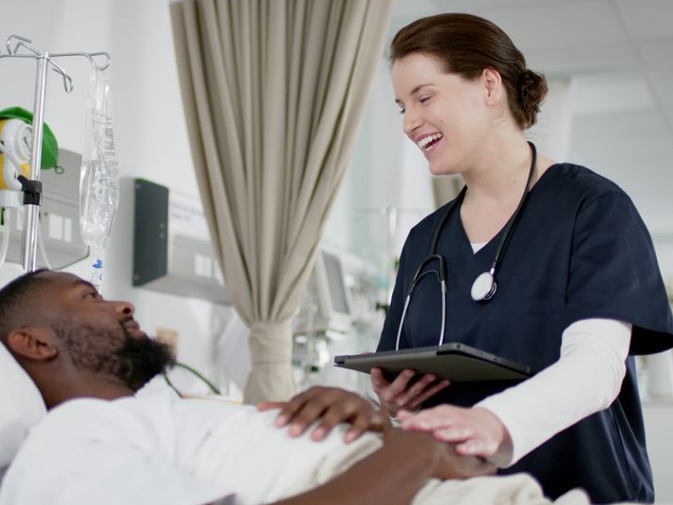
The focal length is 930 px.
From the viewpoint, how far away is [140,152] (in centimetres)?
307

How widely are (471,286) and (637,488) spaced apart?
0.43 metres

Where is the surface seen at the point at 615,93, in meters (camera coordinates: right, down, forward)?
(1.51, -0.86, 5.20)

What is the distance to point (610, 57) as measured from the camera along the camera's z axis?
4624mm

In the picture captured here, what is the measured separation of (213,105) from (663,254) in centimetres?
737

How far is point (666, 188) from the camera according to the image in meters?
7.19

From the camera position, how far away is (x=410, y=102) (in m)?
1.71

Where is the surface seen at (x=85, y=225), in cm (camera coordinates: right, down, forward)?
(-61, -7, 225)

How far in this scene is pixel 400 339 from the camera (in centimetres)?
180

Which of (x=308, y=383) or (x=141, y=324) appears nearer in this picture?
(x=141, y=324)

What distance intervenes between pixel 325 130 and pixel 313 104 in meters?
0.13

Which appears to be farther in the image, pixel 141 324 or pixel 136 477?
pixel 141 324

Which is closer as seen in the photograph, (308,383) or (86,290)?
(86,290)

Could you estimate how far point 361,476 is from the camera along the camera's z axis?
108cm

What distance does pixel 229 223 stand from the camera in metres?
2.95

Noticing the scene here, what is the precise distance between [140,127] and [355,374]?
1.66m

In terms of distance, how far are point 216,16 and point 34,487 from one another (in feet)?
7.43

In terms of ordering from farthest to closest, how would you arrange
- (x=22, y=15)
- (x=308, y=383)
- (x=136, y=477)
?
1. (x=308, y=383)
2. (x=22, y=15)
3. (x=136, y=477)

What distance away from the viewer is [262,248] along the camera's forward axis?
2.95 metres

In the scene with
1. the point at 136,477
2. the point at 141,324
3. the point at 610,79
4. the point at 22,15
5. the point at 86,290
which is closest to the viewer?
the point at 136,477

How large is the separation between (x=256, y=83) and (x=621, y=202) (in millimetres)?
1705

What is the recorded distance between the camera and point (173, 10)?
3059mm

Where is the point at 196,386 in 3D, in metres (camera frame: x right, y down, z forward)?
(-0.46, 0.44, 3.04)
